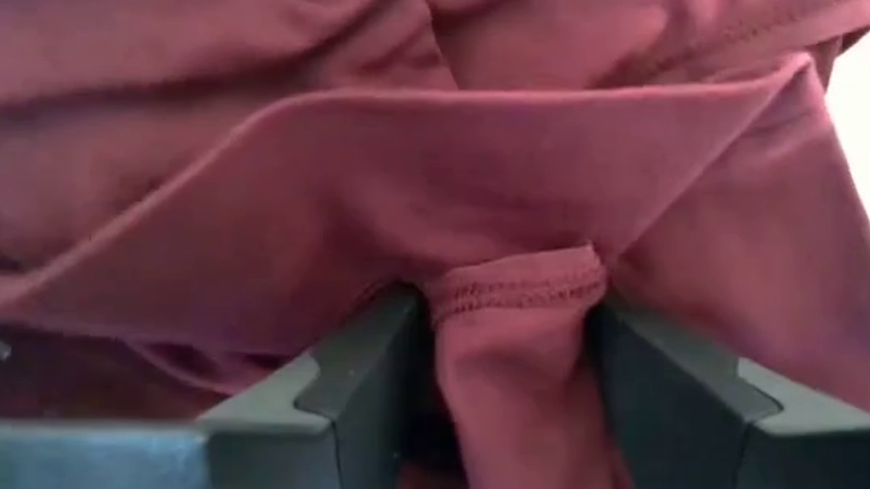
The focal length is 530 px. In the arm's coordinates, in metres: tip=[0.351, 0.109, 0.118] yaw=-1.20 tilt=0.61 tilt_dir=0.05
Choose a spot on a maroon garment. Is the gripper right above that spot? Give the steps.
Maroon garment: at (559, 137)
Spot straight below the gripper: (502, 324)
Error right in the picture ≈ 0.002 m
Error up in the picture ≈ 0.031 m
Picture right, in the arm's axes = (cos(yaw), sin(yaw)) = (cos(-1.20), sin(-1.20)) = (0.362, -0.932)
Picture up, in the arm's axes = (-sin(yaw), cos(yaw)) = (0.932, 0.362)
Move = error right × picture right + error up × picture up = 0.002 × (0.362, -0.932) + 0.031 × (0.932, 0.362) = (0.030, 0.009) m
Target = tip + move = (0.351, 0.109) + (0.030, 0.009) = (0.381, 0.118) m
Length of the move = √(0.030² + 0.009²) = 0.031 m
Lined up (within 0.02 m)? 0.031 ≥ 0.02, so no
